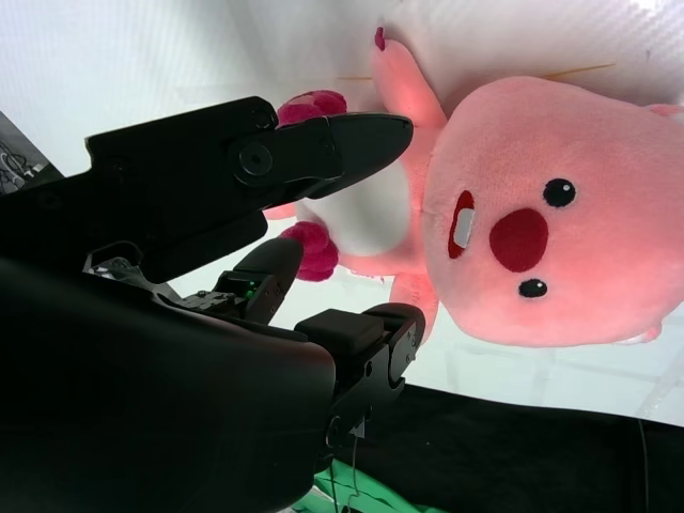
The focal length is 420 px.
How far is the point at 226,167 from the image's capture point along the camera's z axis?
81mm

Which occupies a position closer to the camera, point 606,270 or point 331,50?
point 606,270

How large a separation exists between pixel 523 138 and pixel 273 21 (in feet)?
0.478

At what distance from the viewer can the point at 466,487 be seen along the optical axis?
0.735 meters

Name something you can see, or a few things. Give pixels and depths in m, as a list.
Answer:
- doll [533,226]: 0.159 m

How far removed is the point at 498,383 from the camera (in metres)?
0.465

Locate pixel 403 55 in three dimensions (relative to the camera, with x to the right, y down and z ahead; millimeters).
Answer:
(29, -100, 204)

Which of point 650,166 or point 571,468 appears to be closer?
point 650,166

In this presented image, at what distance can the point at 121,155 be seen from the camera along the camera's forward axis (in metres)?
0.069

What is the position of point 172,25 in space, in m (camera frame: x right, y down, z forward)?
(-0.099, -0.135, 0.240)

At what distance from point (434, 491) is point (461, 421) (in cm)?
13.4

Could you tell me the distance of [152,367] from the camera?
0.201ft

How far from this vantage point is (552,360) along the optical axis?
1.286 ft

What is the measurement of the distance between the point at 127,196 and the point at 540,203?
14.0cm

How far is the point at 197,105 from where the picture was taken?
11.17 inches

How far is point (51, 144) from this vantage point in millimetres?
376

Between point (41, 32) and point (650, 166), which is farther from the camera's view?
point (41, 32)

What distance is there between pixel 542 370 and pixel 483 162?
1.056ft
